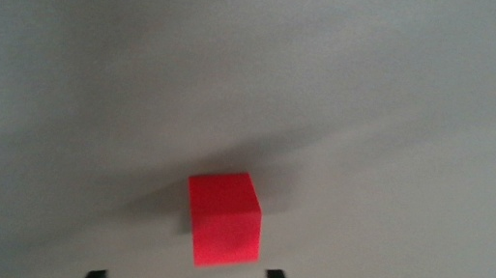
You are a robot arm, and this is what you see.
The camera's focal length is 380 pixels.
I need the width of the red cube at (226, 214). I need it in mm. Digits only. 33
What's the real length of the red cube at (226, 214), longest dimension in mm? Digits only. 48
